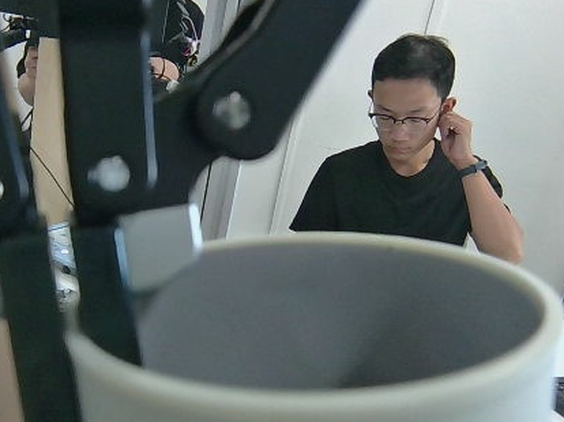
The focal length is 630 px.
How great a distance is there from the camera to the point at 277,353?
150mm

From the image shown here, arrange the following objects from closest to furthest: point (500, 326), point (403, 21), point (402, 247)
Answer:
point (500, 326)
point (402, 247)
point (403, 21)

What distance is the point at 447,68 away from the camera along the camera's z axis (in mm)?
1329

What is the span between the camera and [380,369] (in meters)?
0.147

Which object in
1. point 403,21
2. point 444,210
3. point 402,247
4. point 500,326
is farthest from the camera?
point 403,21

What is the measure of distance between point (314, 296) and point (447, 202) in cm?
145.8

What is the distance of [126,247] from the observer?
9.7 cm

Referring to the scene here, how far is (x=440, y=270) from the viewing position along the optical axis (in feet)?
0.443

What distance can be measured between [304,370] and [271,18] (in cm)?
8.8

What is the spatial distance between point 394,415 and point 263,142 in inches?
1.82

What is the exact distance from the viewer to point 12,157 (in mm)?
90

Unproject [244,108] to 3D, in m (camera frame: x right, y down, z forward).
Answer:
(-0.006, -0.016, 0.100)

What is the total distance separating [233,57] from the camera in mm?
98

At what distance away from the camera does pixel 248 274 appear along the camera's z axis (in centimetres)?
14.5

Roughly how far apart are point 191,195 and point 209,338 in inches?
2.07

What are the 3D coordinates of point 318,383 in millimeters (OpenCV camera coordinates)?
(9, 42, 153)

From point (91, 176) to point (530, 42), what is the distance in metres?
2.594

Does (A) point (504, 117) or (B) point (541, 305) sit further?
(A) point (504, 117)

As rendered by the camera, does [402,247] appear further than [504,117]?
No

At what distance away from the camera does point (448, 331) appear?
134mm

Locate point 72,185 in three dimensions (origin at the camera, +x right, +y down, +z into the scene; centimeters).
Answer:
(-3.2, -0.4, 9.4)

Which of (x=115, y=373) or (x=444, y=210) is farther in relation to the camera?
(x=444, y=210)
